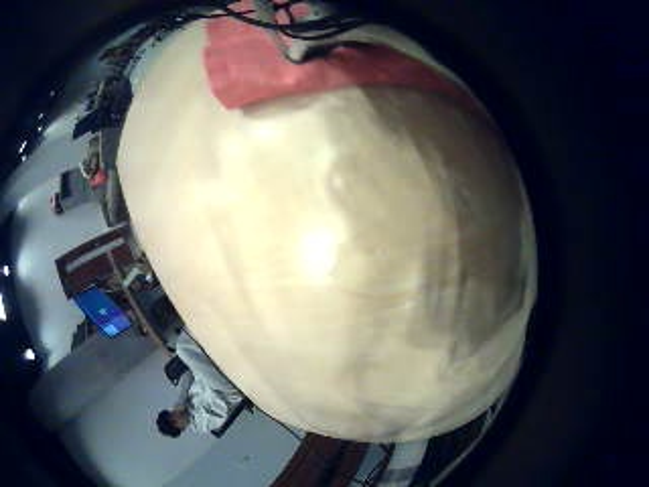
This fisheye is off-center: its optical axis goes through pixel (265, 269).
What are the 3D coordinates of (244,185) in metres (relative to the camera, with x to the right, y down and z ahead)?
(-0.011, -0.044, 0.072)

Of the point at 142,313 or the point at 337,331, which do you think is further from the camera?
the point at 142,313

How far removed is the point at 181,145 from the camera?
0.266 feet

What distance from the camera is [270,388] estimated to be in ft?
0.635

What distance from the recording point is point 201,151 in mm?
75

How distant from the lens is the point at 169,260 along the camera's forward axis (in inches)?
6.80

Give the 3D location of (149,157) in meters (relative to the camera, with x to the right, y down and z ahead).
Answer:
(-0.122, -0.119, 0.109)

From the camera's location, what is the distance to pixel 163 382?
134.3cm

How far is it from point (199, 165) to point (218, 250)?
0.060 metres

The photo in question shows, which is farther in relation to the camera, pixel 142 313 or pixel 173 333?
pixel 173 333

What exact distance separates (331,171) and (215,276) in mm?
111

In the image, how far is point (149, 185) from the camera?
129 mm

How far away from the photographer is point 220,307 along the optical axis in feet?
0.481

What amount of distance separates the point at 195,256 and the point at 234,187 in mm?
78

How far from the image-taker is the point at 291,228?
7.0 centimetres

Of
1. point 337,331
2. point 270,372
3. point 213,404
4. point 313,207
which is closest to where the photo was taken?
point 313,207

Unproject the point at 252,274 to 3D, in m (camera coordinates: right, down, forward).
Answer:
(-0.008, 0.003, 0.099)

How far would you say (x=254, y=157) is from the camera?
0.204 feet

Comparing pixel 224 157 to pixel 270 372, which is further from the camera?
pixel 270 372

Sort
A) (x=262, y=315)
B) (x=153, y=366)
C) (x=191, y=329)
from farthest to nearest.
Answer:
(x=153, y=366) > (x=191, y=329) > (x=262, y=315)

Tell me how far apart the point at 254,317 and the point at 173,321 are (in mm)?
1982

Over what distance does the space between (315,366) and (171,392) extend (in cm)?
212.1

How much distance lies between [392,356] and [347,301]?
0.051 metres
